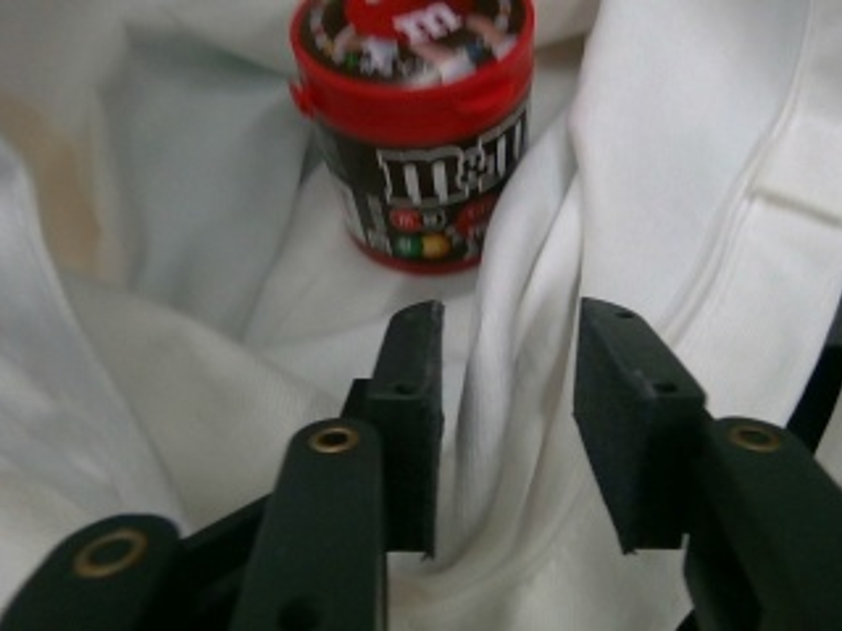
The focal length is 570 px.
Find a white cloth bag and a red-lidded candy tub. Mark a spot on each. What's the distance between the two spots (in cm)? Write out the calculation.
White cloth bag: at (709, 198), depth ≈ 16.4 cm
Red-lidded candy tub: at (414, 124), depth ≈ 13.9 cm
Difference in the image plane ≈ 8.4 cm
Depth difference = 16.4 - 13.9 = 2.5 cm
Straight-line distance = sqrt(difference in the image plane^2 + depth difference^2) = sqrt(8.4^2 + 2.5^2) = 8.8 cm
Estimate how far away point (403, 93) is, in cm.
13.2
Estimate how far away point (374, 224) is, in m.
0.176
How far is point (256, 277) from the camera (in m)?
0.190
